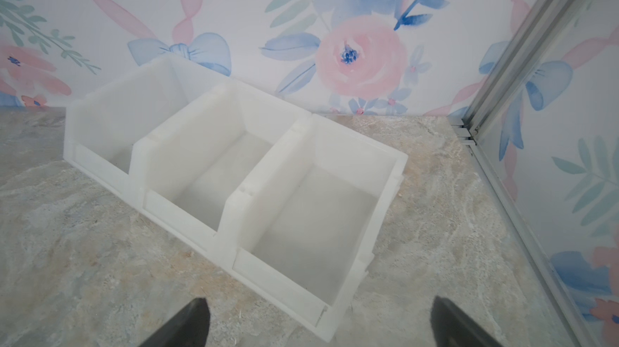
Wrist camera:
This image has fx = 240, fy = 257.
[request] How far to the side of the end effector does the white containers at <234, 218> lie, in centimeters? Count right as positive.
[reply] -7.6
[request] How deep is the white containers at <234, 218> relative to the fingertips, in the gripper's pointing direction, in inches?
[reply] 4.4
